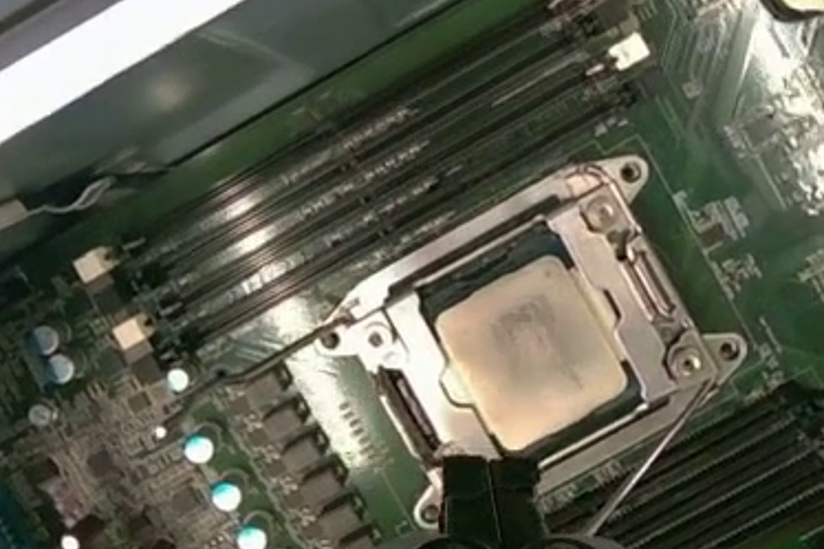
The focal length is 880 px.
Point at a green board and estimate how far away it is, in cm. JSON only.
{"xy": [778, 133], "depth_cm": 23.7}
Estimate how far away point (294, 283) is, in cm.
24.1
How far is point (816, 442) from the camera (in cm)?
22.7
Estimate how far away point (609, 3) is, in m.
0.219
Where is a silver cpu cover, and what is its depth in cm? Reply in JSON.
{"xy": [534, 336], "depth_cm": 23.2}
